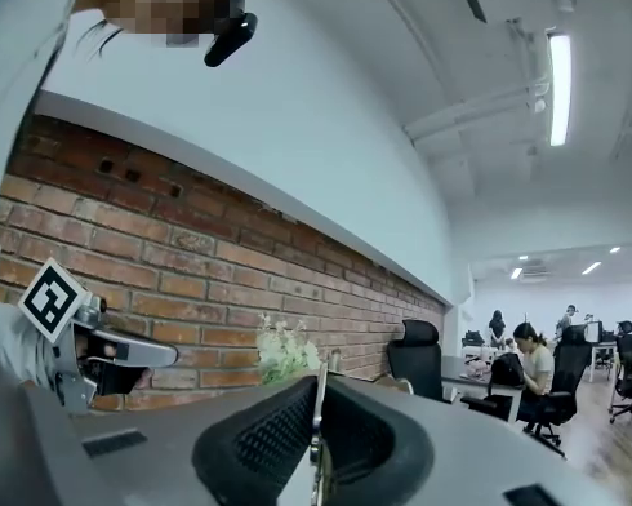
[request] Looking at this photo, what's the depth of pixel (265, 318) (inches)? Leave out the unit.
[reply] 22.1
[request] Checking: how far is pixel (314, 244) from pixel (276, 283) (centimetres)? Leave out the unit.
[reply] 22.3
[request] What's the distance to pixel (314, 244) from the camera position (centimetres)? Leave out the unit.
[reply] 74.8
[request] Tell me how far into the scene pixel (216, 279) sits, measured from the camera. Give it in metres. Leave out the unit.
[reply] 0.484
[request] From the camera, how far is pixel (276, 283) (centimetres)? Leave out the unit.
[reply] 61.1
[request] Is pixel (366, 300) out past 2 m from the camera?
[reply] No
